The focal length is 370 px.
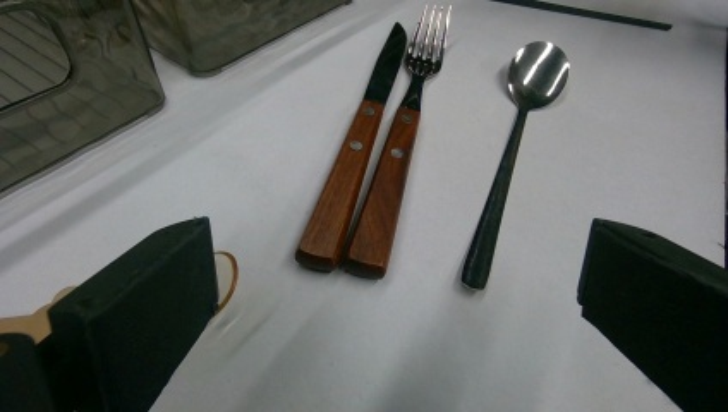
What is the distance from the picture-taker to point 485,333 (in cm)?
13.1

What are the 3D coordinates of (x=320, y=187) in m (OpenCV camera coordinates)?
(-0.019, -0.008, 0.165)

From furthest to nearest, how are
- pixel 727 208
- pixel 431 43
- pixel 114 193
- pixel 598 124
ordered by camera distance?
pixel 431 43 → pixel 598 124 → pixel 727 208 → pixel 114 193

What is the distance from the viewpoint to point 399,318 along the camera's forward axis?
13.1cm

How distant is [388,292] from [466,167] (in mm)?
80

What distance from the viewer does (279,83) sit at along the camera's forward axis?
20.9cm

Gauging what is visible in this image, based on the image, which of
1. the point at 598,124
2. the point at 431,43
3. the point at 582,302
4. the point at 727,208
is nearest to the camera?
the point at 582,302

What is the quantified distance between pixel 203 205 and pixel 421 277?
93 mm

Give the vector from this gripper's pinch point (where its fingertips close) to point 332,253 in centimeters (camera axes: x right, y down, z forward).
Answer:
(-2.2, 1.1, 2.2)

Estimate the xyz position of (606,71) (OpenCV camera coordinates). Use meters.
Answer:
(0.173, -0.095, 0.261)

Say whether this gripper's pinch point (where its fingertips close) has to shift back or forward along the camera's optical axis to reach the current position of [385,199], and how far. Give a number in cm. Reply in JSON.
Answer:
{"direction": "forward", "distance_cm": 4.2}

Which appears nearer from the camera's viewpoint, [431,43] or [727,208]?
[727,208]

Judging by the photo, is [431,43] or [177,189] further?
[431,43]

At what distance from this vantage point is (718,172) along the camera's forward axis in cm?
20.4

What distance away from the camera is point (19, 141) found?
141mm

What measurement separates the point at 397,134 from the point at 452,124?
1.58 inches

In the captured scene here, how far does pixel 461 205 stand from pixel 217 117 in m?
0.126

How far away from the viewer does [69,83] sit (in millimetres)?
144

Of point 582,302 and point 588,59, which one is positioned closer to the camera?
point 582,302

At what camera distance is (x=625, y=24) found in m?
0.313

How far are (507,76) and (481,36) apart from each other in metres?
0.061

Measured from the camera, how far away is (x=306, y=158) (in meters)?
0.175

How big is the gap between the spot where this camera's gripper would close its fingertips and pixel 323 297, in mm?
42

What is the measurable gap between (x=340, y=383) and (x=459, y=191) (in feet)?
0.324

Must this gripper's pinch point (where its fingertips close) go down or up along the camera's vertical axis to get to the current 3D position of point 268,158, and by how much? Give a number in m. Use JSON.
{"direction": "up", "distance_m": 0.028}

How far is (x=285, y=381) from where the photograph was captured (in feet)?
0.375

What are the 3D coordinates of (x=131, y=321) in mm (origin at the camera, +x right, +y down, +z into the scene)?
(-38, 19, 60)
